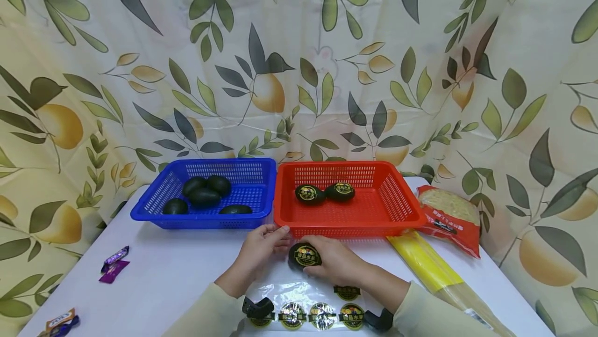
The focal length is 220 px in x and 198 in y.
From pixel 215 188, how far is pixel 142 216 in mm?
197

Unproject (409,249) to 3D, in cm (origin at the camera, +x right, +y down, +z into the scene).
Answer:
(27.6, 20.6, 51.6)

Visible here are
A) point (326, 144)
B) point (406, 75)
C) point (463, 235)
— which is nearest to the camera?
point (463, 235)

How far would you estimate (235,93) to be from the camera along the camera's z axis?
584 mm

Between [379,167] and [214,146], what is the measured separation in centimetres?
51.7

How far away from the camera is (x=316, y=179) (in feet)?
2.381

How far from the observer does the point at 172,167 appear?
2.382 ft

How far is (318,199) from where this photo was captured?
2.179 feet

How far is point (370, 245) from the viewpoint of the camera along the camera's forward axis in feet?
1.897

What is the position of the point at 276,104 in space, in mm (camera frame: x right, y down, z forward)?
(-34, -194, 609)

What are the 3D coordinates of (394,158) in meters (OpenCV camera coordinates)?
(0.344, -0.037, 0.736)

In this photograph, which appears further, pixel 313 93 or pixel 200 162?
pixel 200 162

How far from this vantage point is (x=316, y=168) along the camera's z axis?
715mm

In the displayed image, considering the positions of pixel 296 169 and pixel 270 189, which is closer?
pixel 270 189

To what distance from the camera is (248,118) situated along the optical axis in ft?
2.087

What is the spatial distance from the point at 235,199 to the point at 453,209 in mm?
617

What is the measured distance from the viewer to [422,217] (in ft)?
1.657

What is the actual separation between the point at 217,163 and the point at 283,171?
24.7 centimetres

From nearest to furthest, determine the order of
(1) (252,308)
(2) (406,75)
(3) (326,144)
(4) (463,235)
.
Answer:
(1) (252,308)
(4) (463,235)
(2) (406,75)
(3) (326,144)

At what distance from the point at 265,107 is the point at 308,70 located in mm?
151

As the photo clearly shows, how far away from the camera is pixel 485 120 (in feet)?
1.703

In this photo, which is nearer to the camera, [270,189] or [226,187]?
[270,189]

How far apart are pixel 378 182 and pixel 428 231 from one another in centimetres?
20.0
